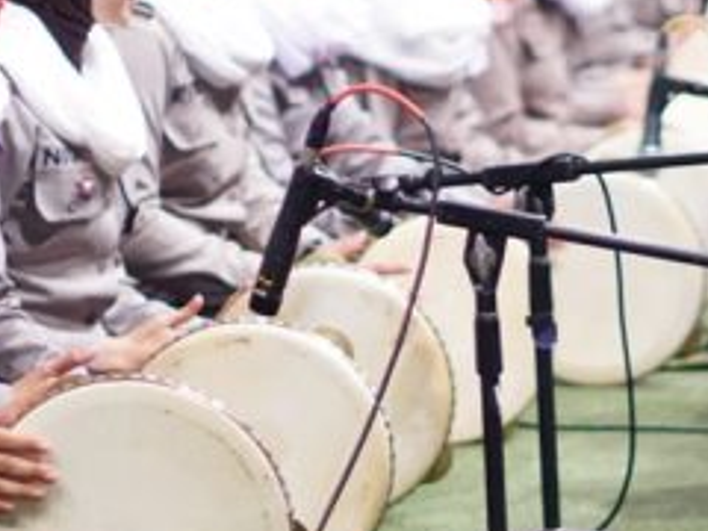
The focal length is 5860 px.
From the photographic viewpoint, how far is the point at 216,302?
10091mm

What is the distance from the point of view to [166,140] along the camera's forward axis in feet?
34.5

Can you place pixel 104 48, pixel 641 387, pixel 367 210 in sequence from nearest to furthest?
pixel 367 210
pixel 104 48
pixel 641 387

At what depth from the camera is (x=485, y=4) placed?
1299 cm

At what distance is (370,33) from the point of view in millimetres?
12524

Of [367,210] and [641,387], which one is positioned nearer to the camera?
[367,210]

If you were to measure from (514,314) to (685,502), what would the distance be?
4.07 feet

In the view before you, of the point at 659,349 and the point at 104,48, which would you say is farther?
the point at 659,349

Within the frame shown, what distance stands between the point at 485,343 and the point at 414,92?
4793 millimetres

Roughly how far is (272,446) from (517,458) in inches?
88.6

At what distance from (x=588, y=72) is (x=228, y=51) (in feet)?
15.3

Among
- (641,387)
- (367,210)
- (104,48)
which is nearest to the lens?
(367,210)

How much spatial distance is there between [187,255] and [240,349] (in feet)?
4.55

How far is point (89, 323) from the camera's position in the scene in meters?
9.25

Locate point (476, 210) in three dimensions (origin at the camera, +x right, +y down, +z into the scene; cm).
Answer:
(16, -7, 770)

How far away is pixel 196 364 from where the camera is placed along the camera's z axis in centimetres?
863

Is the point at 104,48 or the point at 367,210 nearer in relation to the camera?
the point at 367,210

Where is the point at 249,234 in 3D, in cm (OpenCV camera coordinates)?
(-19, -6, 1069)

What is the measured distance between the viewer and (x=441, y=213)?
7702 mm

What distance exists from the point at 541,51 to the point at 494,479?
6689mm

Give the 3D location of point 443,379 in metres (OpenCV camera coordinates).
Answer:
(0.15, 0.19, 9.70)

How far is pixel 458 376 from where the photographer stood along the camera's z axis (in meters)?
10.9

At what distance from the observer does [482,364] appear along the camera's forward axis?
25.8 feet
